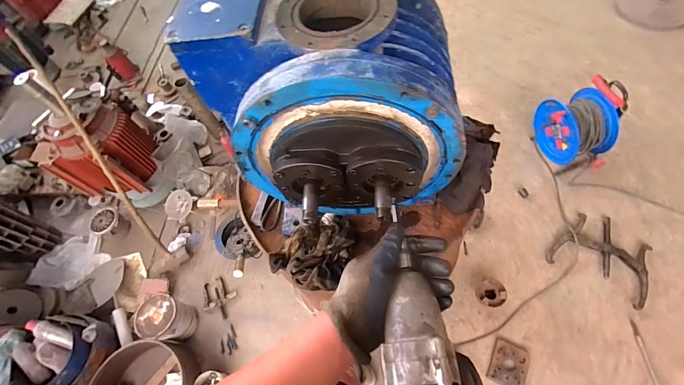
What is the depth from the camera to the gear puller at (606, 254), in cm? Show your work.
Opposite edges: (552, 242), (648, 293)
Actual size across the view ≈ 47.3 cm
Apparent size = √((648 - 552)² + (293 - 242)²) = 109 px
Focal length ≈ 340 px
Depth = focal length · actual size / apparent size = 340 · 47.3 / 109 = 147.5 cm
